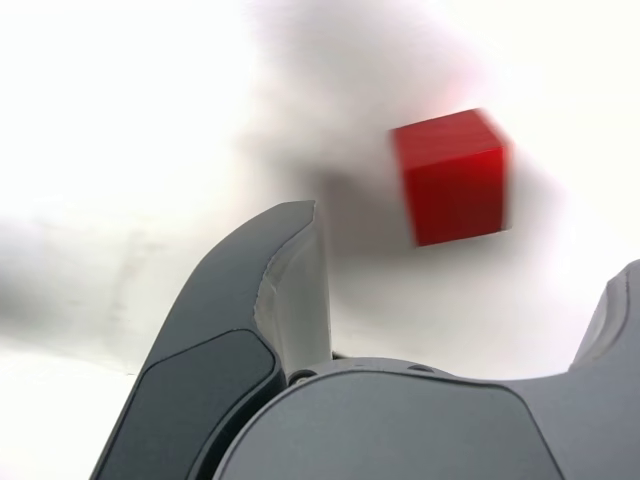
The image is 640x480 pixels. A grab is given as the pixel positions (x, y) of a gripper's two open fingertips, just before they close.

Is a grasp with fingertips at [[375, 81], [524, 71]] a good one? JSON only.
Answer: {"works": false, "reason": "misses"}

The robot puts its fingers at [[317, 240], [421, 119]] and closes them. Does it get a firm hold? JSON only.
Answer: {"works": false, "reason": "finger_hits_object"}

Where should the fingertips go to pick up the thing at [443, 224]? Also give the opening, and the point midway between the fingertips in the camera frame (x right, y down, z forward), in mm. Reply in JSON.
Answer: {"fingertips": [[374, 183], [513, 150]], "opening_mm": 60, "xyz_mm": [55, -32, 172]}

